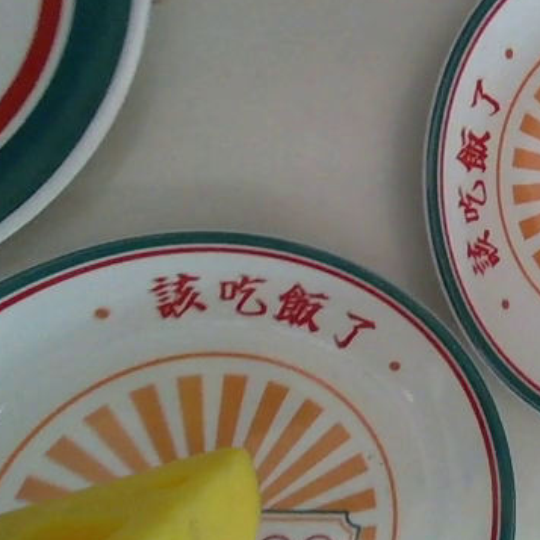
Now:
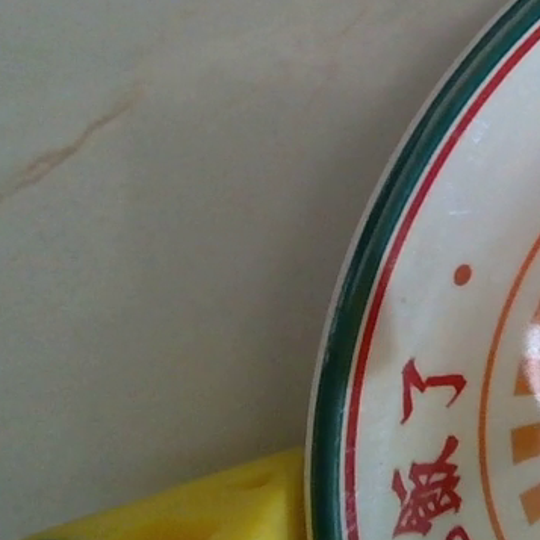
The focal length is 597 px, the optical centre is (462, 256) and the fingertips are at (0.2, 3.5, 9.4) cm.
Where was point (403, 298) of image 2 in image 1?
[484, 46]
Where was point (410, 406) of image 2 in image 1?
[475, 101]
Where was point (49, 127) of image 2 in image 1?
out of view
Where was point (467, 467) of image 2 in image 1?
[491, 152]
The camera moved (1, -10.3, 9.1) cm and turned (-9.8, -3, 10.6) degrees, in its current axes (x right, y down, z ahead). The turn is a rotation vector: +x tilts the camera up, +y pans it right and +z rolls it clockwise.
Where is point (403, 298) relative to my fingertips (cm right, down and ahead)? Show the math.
Same point in image 1: (484, 46)
Lens distortion: small
With the camera's turn undone = (484, 46) rotated by (9.8, 3, -10.6) degrees = (466, -81)
Parallax in y = -81 - 298 = -379 px
Pixels from centre = -81 - 256 = -337 px
Depth = (focal length * move down - pixels from centre * move ahead) / parallax = (597 * (-10.3) - (-337) * 9.1) / (-379) = (-6149.1 - (-3066.7)) / (-379) = -3082.4 / (-379) = 8.1 cm
Right of the camera = (x - centre x) * depth / focal length = (403 - 462) * 8.1 / 597 = -0.8 cm
Down from the camera = (y - centre y) * depth / focal length = (298 - 256) * 8.1 / 597 = 0.6 cm
Offset = (right, down, depth) - fingertips = (-0.8, 0.6, 8.1) - (0.2, 3.5, 9.4) = (-1.0, -2.9, -1.3) cm
Would the fingertips close on that exact spot? no
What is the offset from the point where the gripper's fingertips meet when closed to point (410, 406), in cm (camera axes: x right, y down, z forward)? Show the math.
Same point in image 1: (475, 101)
Lens distortion: small
With the camera's turn undone = (475, 101) rotated by (9.8, 3, -10.6) degrees = (468, -17)
Parallax in y = -17 - 406 = -423 px
Pixels from centre = -17 - 256 = -273 px
Depth = (focal length * move down - pixels from centre * move ahead) / parallax = (597 * (-10.3) - (-273) * 9.1) / (-423) = (-6149.1 - (-2484.3)) / (-423) = -3664.8 / (-423) = 8.7 cm
Right of the camera = (x - centre x) * depth / focal length = (410 - 462) * 8.7 / 597 = -0.8 cm
Down from the camera = (y - centre y) * depth / focal length = (406 - 256) * 8.7 / 597 = 2.2 cm
Offset = (right, down, depth) - fingertips = (-0.8, 2.2, 8.7) - (0.2, 3.5, 9.4) = (-1.0, -1.3, -0.7) cm
Would the fingertips close on that exact spot? maybe
